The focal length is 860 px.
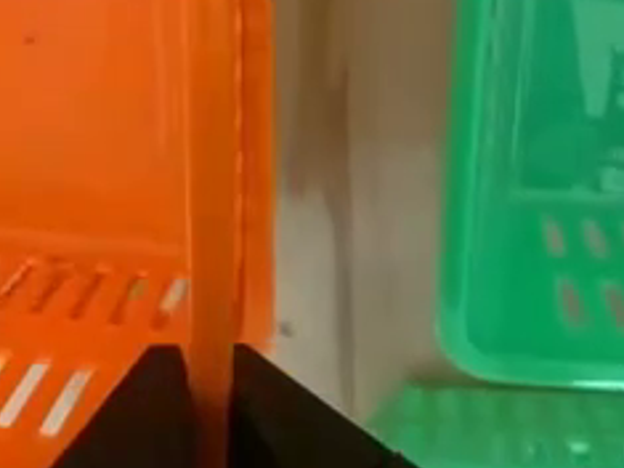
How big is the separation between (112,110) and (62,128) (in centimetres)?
1.2

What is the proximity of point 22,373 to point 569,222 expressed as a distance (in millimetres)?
103

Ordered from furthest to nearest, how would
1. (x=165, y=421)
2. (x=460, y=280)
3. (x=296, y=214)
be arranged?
1. (x=296, y=214)
2. (x=460, y=280)
3. (x=165, y=421)

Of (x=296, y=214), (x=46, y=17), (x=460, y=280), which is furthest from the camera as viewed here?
(x=296, y=214)

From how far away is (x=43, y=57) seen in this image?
17.1cm

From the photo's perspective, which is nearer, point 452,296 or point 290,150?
point 452,296

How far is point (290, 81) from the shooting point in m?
0.183

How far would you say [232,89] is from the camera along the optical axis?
0.082 meters

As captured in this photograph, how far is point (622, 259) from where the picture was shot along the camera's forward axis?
16.1 cm

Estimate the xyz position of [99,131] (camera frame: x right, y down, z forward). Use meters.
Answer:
(-0.044, -0.021, 0.173)

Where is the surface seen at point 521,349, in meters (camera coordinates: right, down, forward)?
(0.029, 0.017, 0.134)

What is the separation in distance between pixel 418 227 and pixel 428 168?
0.49 inches

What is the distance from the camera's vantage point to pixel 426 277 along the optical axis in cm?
19.2

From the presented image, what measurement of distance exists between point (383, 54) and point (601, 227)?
52 millimetres

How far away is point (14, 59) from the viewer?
0.564ft

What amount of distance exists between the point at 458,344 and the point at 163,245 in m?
0.067

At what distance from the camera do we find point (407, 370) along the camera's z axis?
19.9 centimetres

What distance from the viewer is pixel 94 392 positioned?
0.135 meters

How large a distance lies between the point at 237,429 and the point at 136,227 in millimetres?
95

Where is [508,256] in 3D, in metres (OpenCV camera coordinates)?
(0.032, 0.004, 0.157)

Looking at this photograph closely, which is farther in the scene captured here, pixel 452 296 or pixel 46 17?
pixel 46 17

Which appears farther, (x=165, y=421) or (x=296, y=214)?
(x=296, y=214)

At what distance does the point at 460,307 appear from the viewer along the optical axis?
0.432 ft
